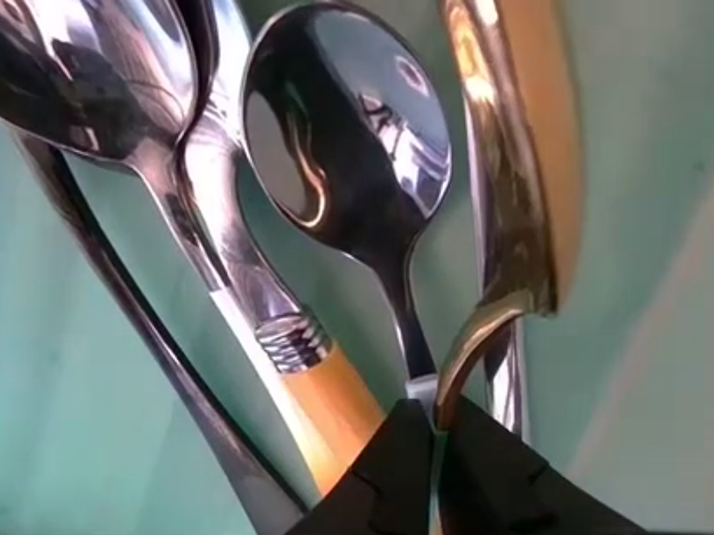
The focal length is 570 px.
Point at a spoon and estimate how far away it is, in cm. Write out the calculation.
Position in the image: (345, 132)
Edges: (311, 237), (448, 140)
Apparent span = √((448 - 311)² + (237 - 140)²) = 168 px
True span ≈ 2.8 cm
Depth = focal length · true span / apparent span = 570 · 2.8 / 168 = 9.5 cm
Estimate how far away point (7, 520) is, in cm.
16.0
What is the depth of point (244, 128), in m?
0.091
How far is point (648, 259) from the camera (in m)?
0.097
